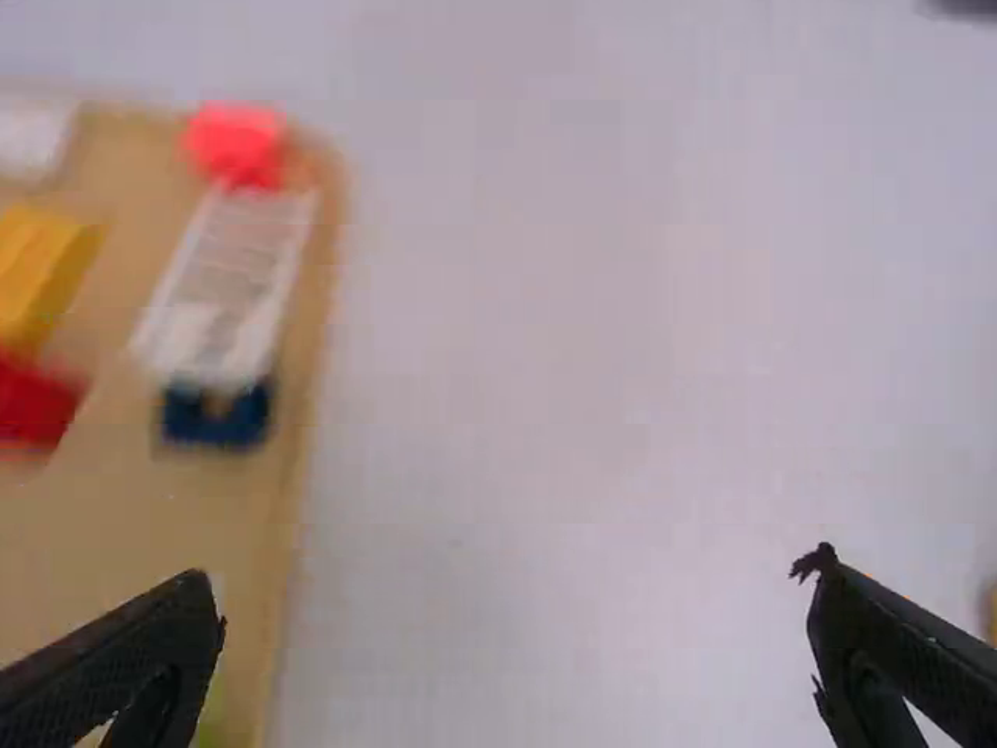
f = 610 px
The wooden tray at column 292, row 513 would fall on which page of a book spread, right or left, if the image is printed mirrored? right
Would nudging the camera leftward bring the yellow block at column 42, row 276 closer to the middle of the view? yes
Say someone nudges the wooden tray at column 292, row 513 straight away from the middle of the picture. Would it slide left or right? left
